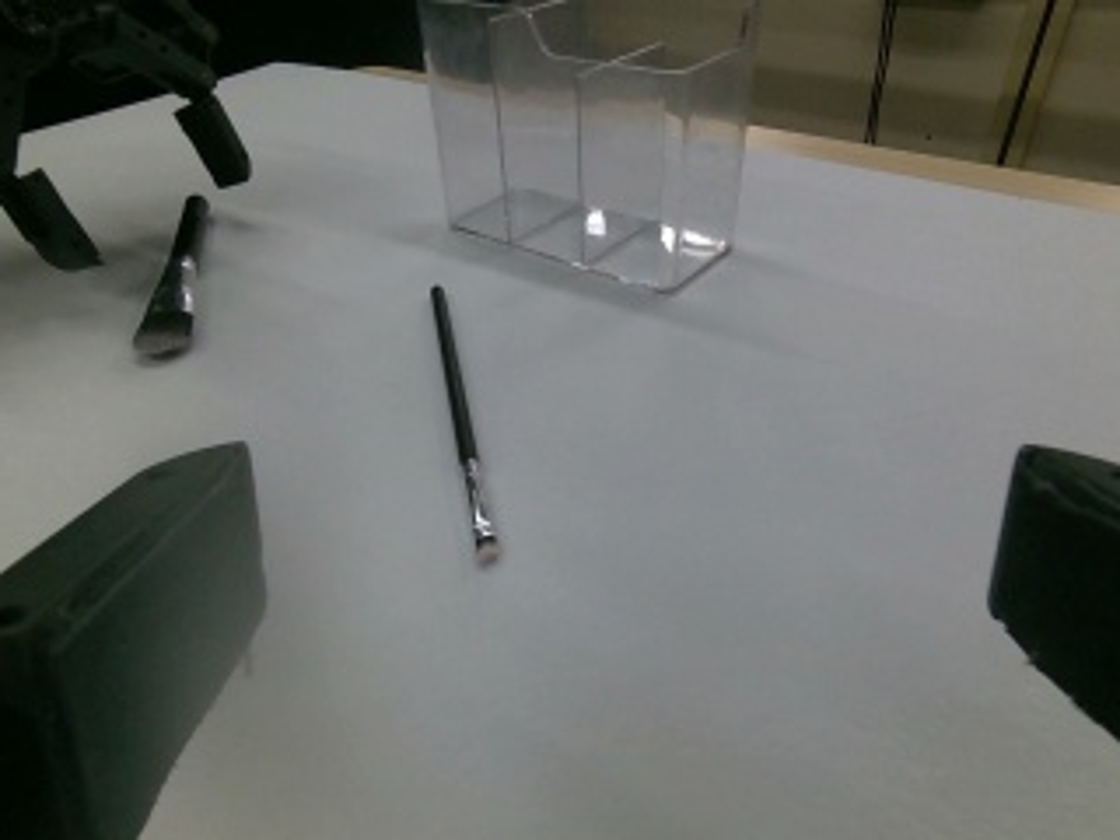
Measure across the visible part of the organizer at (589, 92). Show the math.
Actual span ≈ 13.2 cm
Edge pixels: (439, 145), (743, 145)
Span in pixels = 743 - 439 = 304 px
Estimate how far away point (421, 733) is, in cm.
16.1
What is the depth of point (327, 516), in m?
0.214
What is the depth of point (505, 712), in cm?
16.4
